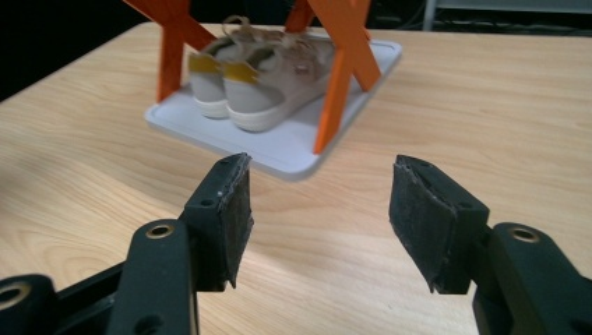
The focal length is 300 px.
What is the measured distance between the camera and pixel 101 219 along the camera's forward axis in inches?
10.91

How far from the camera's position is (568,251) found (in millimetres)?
192

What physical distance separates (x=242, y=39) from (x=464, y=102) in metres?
0.24

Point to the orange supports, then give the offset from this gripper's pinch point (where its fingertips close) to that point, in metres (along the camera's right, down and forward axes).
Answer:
(338,77), offset (0.028, -0.083, 0.146)

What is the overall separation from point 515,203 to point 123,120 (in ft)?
1.41

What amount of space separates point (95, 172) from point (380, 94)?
32.5 centimetres

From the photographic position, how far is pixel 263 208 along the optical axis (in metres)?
0.26

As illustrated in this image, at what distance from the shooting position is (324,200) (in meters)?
0.25

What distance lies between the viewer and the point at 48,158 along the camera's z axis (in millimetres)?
360

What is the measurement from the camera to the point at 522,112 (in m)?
0.29

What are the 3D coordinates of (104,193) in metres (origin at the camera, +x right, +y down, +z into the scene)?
(-0.191, 0.026, 0.301)

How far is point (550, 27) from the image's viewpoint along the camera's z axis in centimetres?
156.8

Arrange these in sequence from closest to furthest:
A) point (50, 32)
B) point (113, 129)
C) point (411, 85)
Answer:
point (411, 85) → point (113, 129) → point (50, 32)

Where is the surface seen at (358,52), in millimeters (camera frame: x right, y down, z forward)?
(57, -104, 274)

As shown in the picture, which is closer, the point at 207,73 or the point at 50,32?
the point at 207,73

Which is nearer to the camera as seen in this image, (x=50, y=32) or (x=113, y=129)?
(x=113, y=129)

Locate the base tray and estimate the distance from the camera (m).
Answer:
[293, 148], 0.286 m

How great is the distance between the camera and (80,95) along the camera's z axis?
46.3 cm

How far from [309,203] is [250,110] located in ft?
0.35
